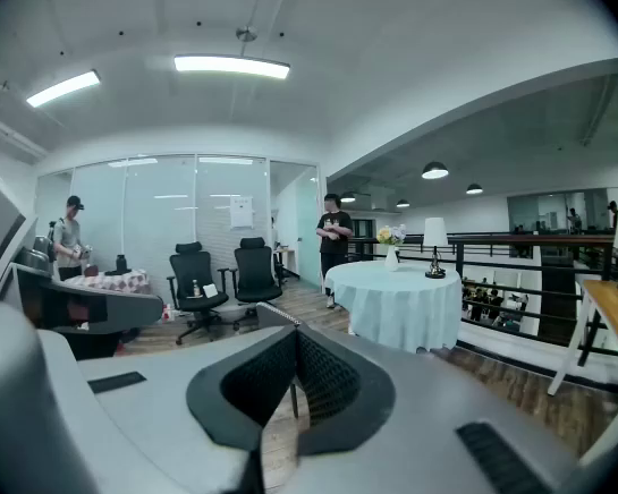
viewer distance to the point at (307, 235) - 345.4 cm
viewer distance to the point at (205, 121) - 203.4 cm
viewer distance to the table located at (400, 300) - 82.1 cm
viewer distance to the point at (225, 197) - 226.1 cm
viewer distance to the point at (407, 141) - 172.5 cm
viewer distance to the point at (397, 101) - 154.7 cm
